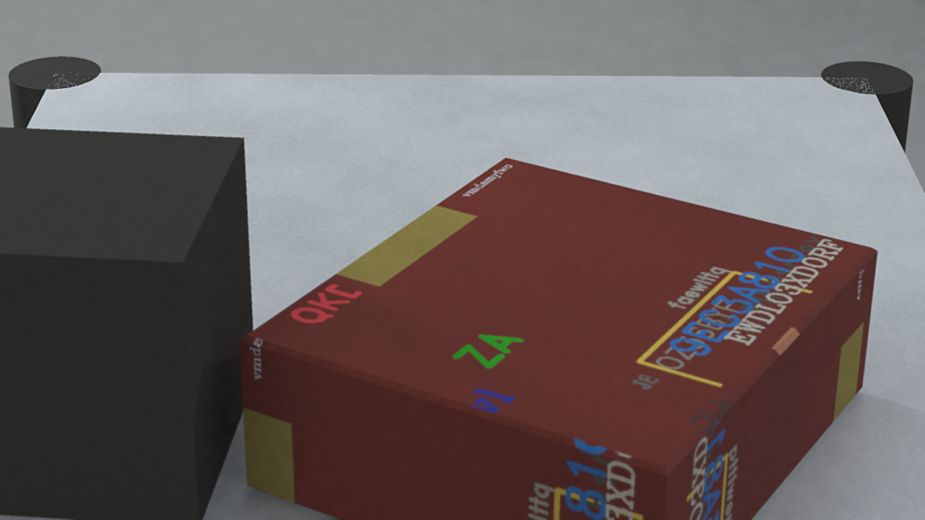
nearest pick (the spot at x=858, y=129, the spot at x=366, y=265) - The spot at x=366, y=265.
distance from camera to the box seen at x=558, y=360 - 29.2 cm.
viewer distance to the spot at x=895, y=308 - 36.6 cm.
the spot at x=287, y=148 / the box seen at x=558, y=360 distance - 15.4 cm.
the spot at x=219, y=512 or the spot at x=583, y=170 farther away - The spot at x=583, y=170.
spatial distance the spot at x=858, y=129 to the spot at x=219, y=512 - 19.9 cm.
distance camera to the spot at x=479, y=43 - 352.1 cm.
